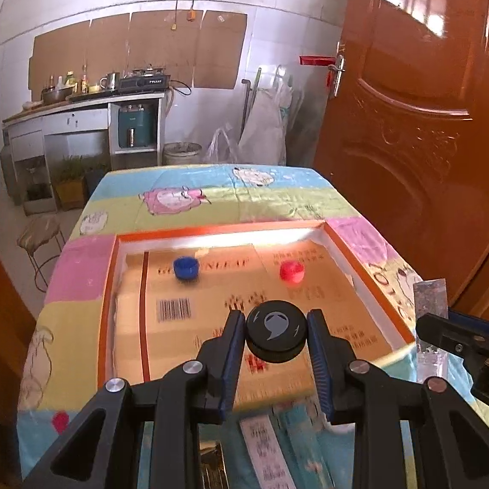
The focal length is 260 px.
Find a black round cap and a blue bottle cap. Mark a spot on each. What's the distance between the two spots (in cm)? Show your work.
Black round cap: pixel (275, 325), depth ≈ 11.9 cm
Blue bottle cap: pixel (186, 268), depth ≈ 28.5 cm
Difference across the image ≈ 10.4 cm
Depth difference = 28.5 − 11.9 = 16.6 cm
Distance = √(difference across the image² + depth difference²) = √(10.4² + 16.6²) = 19.6 cm
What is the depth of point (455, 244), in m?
0.541
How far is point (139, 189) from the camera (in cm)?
45.5
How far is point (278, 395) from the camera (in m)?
0.201
